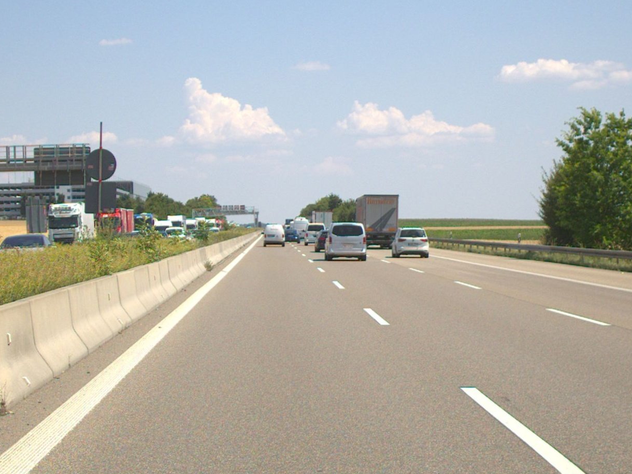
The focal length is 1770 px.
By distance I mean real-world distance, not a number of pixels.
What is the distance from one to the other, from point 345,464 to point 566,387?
6.33 meters

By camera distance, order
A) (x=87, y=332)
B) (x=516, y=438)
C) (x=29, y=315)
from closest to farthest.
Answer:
(x=516, y=438)
(x=29, y=315)
(x=87, y=332)

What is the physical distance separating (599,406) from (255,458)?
4.68m

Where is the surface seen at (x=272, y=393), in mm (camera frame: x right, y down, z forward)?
(-409, 1474, 16817)

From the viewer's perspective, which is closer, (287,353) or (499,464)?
(499,464)

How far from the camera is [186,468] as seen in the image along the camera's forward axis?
37.7 ft

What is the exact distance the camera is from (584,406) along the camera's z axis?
15.7 m

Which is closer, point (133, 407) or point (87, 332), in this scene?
point (133, 407)

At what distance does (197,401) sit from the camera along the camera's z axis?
52.3 feet

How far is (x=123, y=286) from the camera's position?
87.7ft

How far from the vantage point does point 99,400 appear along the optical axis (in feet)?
52.1

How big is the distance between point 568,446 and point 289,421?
8.47ft

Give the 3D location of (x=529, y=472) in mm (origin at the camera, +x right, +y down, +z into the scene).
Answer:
(1370, 1501, 11396)

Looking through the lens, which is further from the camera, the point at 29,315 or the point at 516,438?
the point at 29,315

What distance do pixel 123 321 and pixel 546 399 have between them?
33.5 feet

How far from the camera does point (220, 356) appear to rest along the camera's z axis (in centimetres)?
2152

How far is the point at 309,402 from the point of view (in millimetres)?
15966

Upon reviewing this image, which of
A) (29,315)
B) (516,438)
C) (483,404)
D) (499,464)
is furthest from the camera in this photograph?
(29,315)

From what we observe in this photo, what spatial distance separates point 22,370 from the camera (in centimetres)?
1604

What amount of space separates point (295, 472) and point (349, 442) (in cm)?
170

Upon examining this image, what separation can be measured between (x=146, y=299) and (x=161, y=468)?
740 inches

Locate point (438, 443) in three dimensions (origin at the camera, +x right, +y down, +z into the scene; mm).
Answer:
(891, 1492, 12890)

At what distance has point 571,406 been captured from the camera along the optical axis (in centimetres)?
1569
